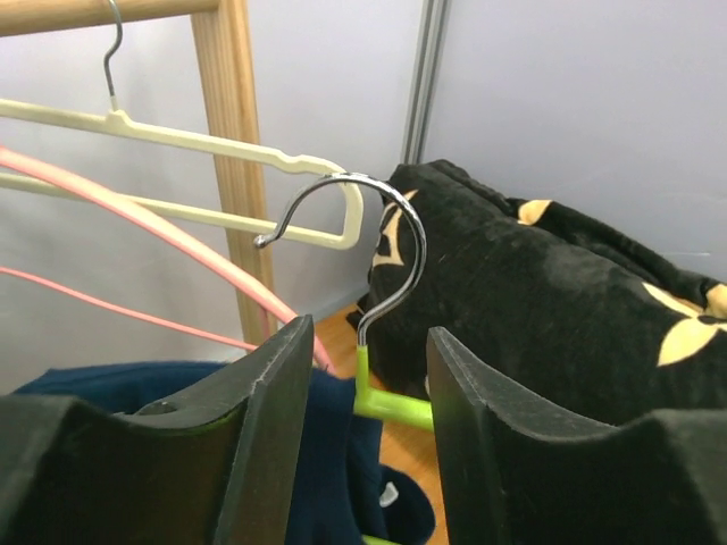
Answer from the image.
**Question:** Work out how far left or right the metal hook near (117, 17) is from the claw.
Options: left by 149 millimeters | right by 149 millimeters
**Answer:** left by 149 millimeters

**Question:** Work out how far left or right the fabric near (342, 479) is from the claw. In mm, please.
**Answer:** left by 10 millimeters

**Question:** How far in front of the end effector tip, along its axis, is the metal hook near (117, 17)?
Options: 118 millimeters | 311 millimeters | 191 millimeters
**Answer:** 191 millimeters

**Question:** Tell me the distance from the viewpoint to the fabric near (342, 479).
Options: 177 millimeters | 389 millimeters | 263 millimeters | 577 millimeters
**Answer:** 177 millimeters

